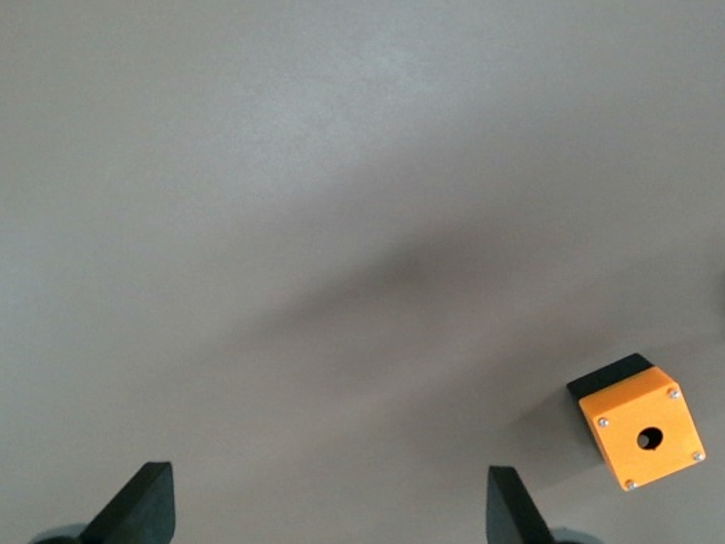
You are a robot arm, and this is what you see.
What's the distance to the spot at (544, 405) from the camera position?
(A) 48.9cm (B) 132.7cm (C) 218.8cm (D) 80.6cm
(A) 48.9cm
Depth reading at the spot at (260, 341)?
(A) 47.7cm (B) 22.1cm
(A) 47.7cm
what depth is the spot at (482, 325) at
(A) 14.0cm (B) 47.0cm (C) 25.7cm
(B) 47.0cm
